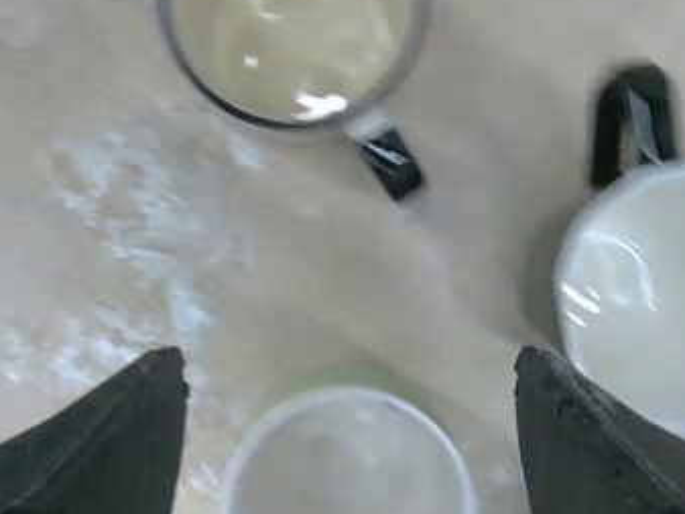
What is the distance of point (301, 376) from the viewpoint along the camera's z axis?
1.260 feet

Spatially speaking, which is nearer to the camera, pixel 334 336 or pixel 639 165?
pixel 639 165

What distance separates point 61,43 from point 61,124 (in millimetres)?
35

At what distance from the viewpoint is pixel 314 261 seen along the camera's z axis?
0.382 meters

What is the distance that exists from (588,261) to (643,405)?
49 mm

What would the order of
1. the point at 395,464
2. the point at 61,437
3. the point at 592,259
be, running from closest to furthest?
the point at 61,437 → the point at 592,259 → the point at 395,464

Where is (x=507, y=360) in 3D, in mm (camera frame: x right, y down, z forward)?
(72, 45, 383)

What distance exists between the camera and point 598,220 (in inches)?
10.73

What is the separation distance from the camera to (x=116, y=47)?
0.380 meters

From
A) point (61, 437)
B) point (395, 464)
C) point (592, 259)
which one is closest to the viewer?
point (61, 437)

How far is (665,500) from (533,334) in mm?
305

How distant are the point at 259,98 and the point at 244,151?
2.3cm

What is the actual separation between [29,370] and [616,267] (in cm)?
25.1

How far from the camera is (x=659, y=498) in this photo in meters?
0.083

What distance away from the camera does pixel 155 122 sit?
0.381 metres

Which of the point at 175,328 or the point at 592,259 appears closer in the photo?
the point at 592,259

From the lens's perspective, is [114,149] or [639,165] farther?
[114,149]

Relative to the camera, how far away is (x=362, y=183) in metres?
0.381

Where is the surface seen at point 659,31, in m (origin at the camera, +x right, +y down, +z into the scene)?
(0.137, -0.098, 0.379)

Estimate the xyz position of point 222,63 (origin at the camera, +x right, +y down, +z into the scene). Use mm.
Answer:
(-51, -82, 378)

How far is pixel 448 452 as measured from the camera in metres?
0.283

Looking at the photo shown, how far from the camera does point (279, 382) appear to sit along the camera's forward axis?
38.4 cm

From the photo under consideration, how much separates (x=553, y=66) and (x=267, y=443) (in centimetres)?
20.5
